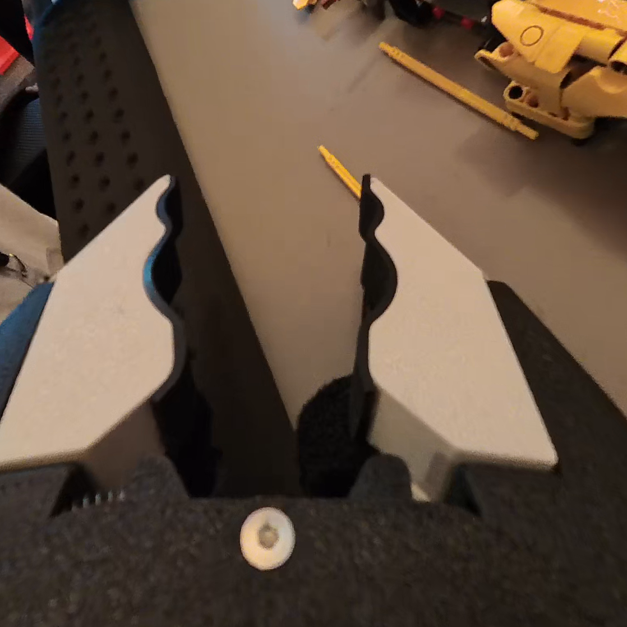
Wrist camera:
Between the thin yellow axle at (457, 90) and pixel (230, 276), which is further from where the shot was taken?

pixel (230, 276)

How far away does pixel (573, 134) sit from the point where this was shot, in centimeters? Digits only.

15.3

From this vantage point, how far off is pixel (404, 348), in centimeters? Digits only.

8.1

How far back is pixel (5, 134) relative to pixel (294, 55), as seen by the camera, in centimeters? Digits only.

16.9

